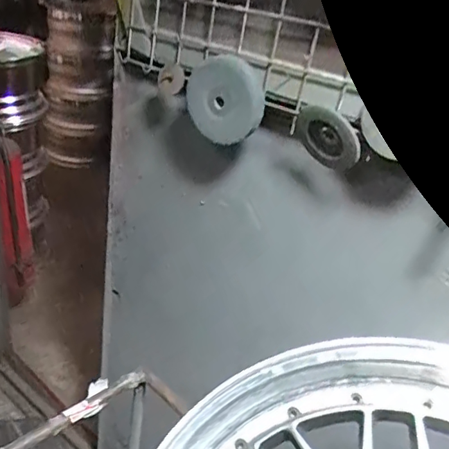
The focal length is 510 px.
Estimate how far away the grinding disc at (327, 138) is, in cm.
68.0
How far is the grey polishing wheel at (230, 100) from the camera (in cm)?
76.3
